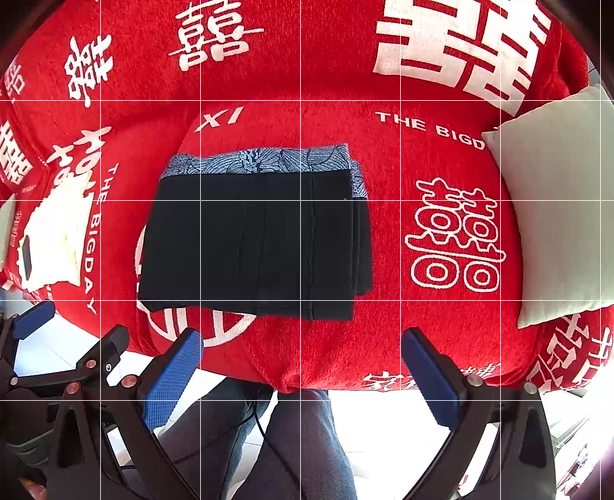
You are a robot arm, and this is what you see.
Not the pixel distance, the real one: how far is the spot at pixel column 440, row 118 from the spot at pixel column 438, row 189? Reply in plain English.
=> Straight-line distance, the spot at pixel column 440, row 118 to the spot at pixel column 438, row 189: 17.9 cm.
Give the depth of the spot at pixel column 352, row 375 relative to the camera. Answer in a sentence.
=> In camera coordinates, the spot at pixel column 352, row 375 has a depth of 30.7 cm.
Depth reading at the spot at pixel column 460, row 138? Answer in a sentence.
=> From the viewpoint of this photo, the spot at pixel column 460, row 138 is 33.1 cm away.
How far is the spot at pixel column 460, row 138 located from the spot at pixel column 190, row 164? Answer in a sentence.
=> The distance of the spot at pixel column 460, row 138 from the spot at pixel column 190, row 164 is about 46.6 cm.
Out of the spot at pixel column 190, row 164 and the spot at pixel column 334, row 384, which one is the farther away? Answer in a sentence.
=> Between the spot at pixel column 190, row 164 and the spot at pixel column 334, row 384, the object deeper in the scene is the spot at pixel column 334, row 384.
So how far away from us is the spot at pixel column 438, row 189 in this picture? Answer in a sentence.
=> From where the picture was taken, the spot at pixel column 438, row 189 is about 31.1 cm away.
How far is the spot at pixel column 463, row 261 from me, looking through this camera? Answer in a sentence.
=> The spot at pixel column 463, row 261 sits 28.9 cm from the camera.
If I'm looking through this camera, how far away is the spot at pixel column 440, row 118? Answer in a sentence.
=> The depth of the spot at pixel column 440, row 118 is 33.9 cm.
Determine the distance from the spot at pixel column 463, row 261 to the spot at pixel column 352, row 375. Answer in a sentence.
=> A string stretched from the spot at pixel column 463, row 261 to the spot at pixel column 352, row 375 would measure 23.2 cm.
